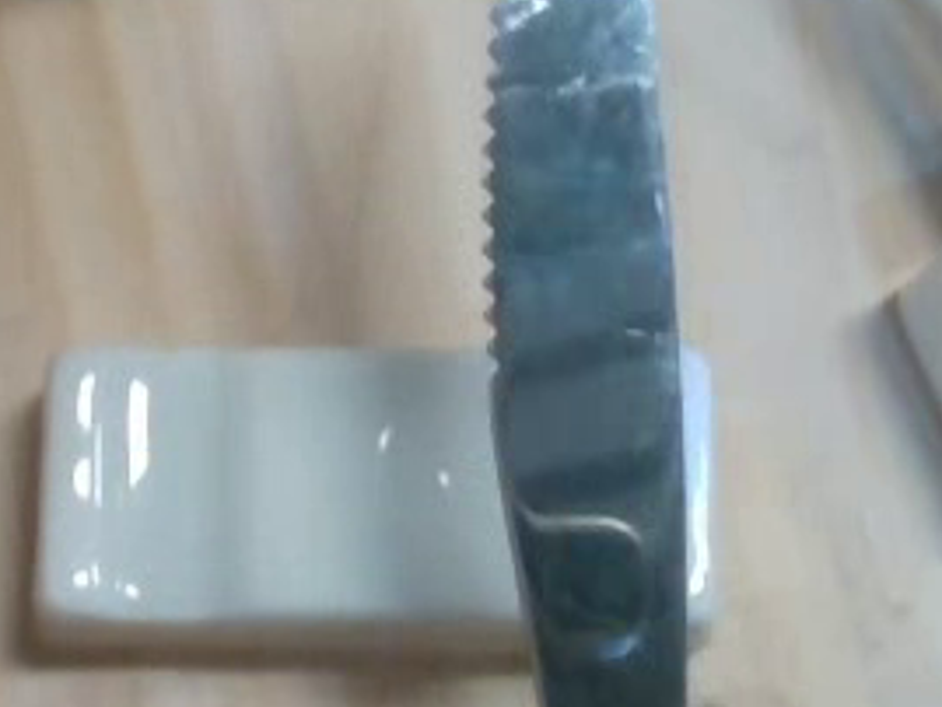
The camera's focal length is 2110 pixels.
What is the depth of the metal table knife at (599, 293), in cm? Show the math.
Actual size ≈ 1.4 cm
Endpoints: (495, 298), (674, 290)
Apparent size = √((674 - 495)² + (298 - 290)²) = 179 px
Distance from the camera = focal length · actual size / apparent size = 2110 · 1.4 / 179 = 16.5 cm
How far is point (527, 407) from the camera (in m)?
0.17
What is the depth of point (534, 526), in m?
0.17
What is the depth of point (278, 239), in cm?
26.1
